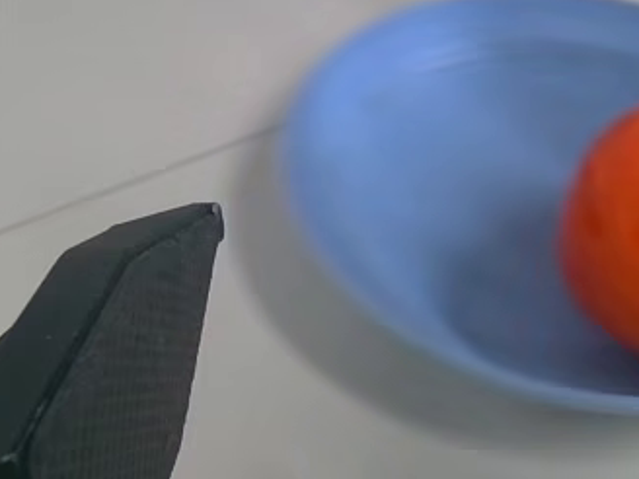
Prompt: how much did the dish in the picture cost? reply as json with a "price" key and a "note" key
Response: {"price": null, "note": "can't tell the price from a photo"}

Prompt: closer one? the plate at (415, 150) / the point at (634, 135)
Response: the point at (634, 135)

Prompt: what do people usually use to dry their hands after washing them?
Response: a towel

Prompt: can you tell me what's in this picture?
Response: a blurry close-up of a blue dish with a round red-orange object in it on a pale surface, with a dark gripper finger at the lower left.

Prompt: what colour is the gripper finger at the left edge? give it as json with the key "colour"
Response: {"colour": "black"}

Prompt: Compute the depth of the point at (170, 378) in camera coordinates.
Response: 0.087m

Prompt: How far into the scene is the point at (456, 133), counting from the camera?
Response: 0.270m

